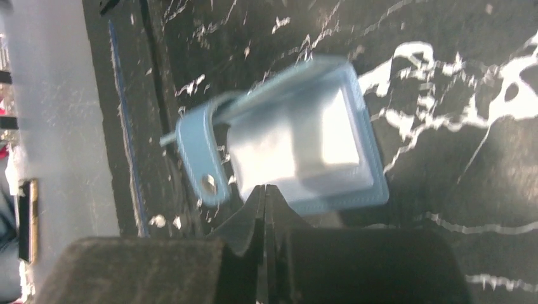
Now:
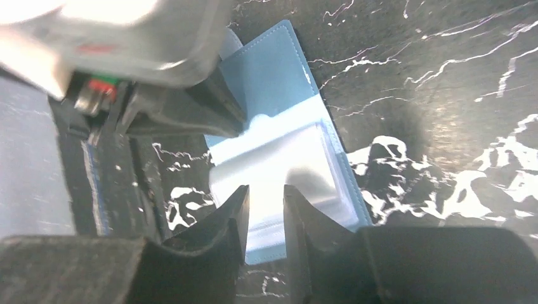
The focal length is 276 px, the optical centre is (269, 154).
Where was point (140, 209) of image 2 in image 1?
[169, 179]
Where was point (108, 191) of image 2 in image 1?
[142, 165]
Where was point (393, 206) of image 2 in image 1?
[423, 122]
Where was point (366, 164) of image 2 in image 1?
[388, 81]
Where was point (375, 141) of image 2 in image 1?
[396, 53]
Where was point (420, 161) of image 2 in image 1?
[452, 64]
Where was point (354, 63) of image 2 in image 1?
out of view
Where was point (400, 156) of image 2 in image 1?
[427, 63]
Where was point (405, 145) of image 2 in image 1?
[432, 47]
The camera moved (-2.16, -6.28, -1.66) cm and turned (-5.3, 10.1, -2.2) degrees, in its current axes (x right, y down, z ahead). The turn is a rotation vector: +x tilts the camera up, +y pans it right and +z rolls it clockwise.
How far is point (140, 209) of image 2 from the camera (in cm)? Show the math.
In image 1: (169, 179)
Lens distortion: small
Corrected for the turn = (169, 179) rotated by (5.3, -10.1, 2.2) degrees = (110, 149)
Shift in y = 149 − 209 = -60 px
Pixels from centre = 149 − 154 = -5 px
Depth = (focal length × move down − pixels from centre × move ahead) ÷ shift = (276 × (-6.28) − (-5) × (-1.66)) ÷ (-60) = (-1733.28 − 8.3) ÷ (-60) = -1741.58 ÷ (-60) = 29.0 cm
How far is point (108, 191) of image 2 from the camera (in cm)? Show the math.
In image 1: (142, 165)
Lens distortion: small
Corrected for the turn = (142, 165) rotated by (5.3, -10.1, 2.2) degrees = (77, 133)
Shift in y = 133 − 191 = -58 px
Pixels from centre = 133 − 154 = -21 px
Depth = (focal length × move down − pixels from centre × move ahead) ÷ shift = (276 × (-6.28) − (-21) × (-1.66)) ÷ (-58) = (-1733.28 − 34.86) ÷ (-58) = -1768.14 ÷ (-58) = 30.5 cm
